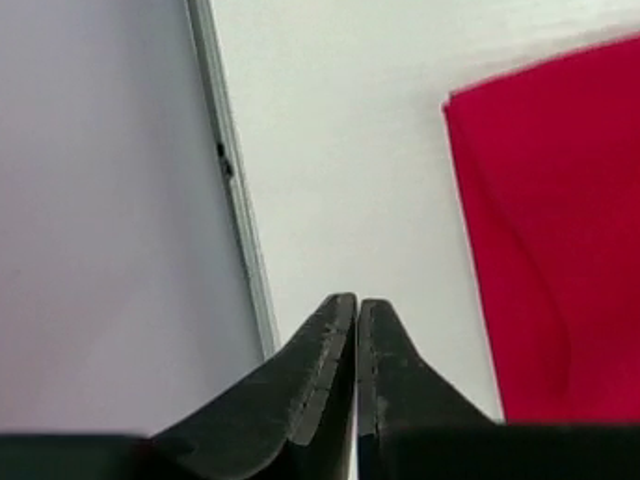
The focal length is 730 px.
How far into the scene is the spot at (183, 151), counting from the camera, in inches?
12.5
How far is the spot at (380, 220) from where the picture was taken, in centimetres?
28.8
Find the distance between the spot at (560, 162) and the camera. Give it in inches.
9.9
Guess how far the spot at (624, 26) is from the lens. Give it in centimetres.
23.9
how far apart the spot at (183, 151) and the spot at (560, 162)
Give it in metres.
0.159
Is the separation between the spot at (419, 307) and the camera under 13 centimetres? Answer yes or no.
no
